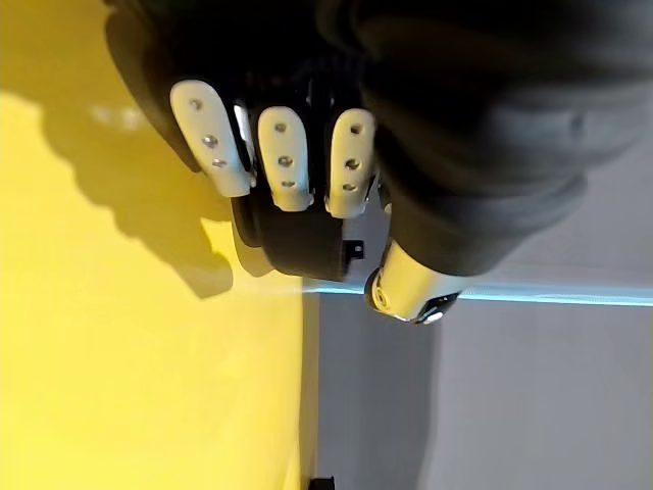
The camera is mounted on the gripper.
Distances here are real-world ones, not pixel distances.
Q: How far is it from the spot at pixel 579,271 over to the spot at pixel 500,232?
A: ~0.790 m
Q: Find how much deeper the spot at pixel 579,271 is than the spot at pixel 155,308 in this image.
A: ~0.573 m
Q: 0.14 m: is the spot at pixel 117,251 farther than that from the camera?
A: No
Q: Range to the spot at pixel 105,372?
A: ~0.099 m
